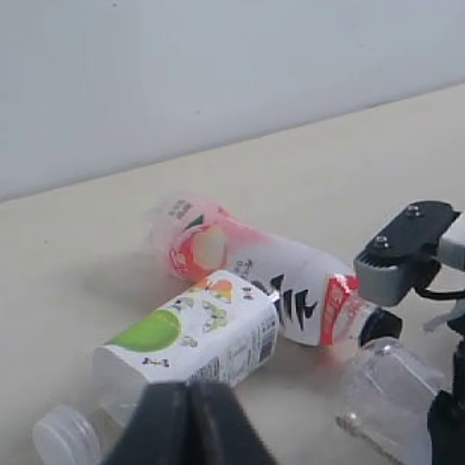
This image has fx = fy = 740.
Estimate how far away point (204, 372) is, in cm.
44.6
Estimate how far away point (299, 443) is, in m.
0.464
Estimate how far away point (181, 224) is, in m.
0.556
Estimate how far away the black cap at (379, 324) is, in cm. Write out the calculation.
True size ≈ 2.6 cm
Endpoints: (363, 328), (400, 320)
Size in pixels = √((400 - 363)² + (328 - 320)²) = 38 px
Depth = focal length · true size / size in pixels = 740 · 2.6 / 38 = 50.6 cm
